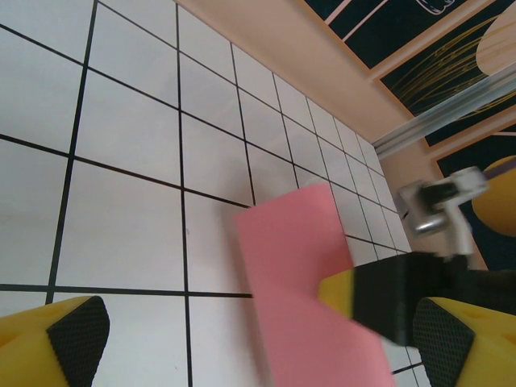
Which way should the end effector shift to line up with the pink sheet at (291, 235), left or right?
1: left
2: right
Answer: 2
How much further along its pointing direction must the tool tip go to reach the level of the pink sheet?
1: 0.090 m
2: 0.170 m
Answer: 2
